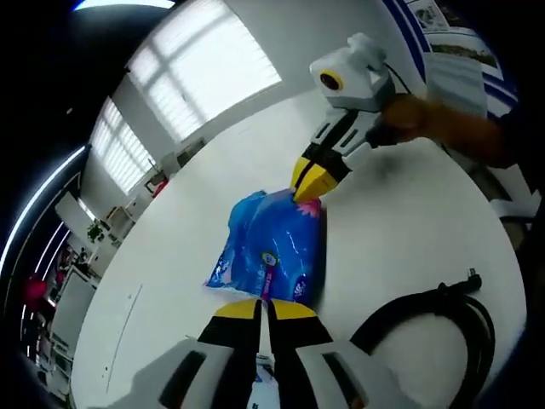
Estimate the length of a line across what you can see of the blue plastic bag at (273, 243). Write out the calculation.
True size ~ 8.4 cm
Opposite edges: (228, 237), (317, 250)
Apparent size = sqrt((317 - 228)**2 + (250 - 237)**2) = 90 px
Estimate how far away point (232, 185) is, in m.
0.397
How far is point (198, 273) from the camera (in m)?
0.235
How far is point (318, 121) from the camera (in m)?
0.459
